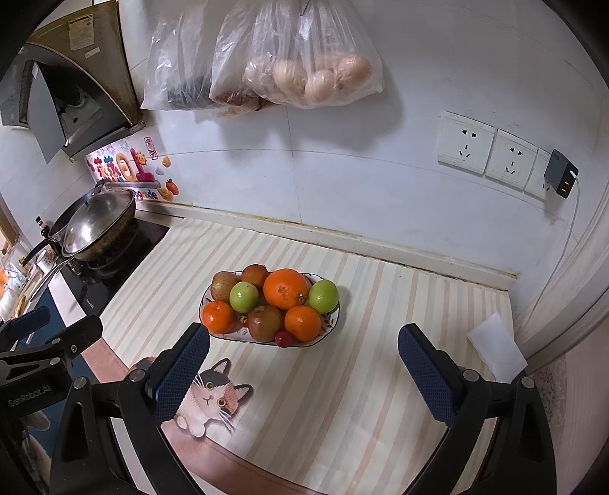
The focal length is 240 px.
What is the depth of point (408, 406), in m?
0.302
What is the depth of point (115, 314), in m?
0.472
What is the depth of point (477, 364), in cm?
32.2
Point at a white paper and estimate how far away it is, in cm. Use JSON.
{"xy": [493, 330], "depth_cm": 34.2}
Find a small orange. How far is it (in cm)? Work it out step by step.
Location: (303, 322)
Edge pixels: (289, 310), (318, 335)
Apparent size = √((318 - 289)² + (335 - 310)²) = 38 px
Real size ≈ 6.3 cm
Distance = focal length × real size / apparent size = 240 × 6.3 / 38 = 39.8 cm
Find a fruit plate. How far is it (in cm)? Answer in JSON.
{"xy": [239, 334], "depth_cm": 41.7}
